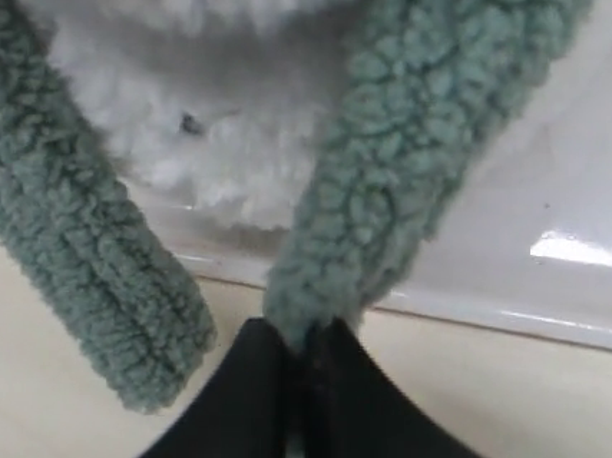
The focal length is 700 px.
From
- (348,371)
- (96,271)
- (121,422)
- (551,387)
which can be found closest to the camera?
(348,371)

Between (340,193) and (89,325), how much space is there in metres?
0.082

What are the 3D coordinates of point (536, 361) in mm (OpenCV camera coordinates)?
(62, 36, 198)

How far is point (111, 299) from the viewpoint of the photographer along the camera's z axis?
160 millimetres

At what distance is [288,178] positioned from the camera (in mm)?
132

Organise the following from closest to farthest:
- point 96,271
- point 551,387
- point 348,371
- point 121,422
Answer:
point 348,371
point 96,271
point 551,387
point 121,422

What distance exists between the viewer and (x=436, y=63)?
9.9 centimetres

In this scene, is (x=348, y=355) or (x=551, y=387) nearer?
(x=348, y=355)

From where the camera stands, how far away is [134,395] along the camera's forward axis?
170 millimetres

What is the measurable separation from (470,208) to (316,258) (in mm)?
113

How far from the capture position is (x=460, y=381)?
20.2cm

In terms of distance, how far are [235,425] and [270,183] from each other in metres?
0.063

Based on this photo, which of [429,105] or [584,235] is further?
[584,235]

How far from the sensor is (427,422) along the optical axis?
8.4 cm

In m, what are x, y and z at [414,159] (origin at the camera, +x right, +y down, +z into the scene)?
(0.016, -0.010, 0.104)

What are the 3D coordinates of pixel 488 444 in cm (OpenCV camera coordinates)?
(4.9, 5.8, 19.7)

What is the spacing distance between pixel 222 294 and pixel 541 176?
10.2 centimetres

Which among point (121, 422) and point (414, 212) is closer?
point (414, 212)

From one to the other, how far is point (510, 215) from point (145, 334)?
109 mm

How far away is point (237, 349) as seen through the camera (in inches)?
4.04

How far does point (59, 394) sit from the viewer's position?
9.29 inches

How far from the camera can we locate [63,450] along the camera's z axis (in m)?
0.231

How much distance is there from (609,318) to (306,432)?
0.113 m
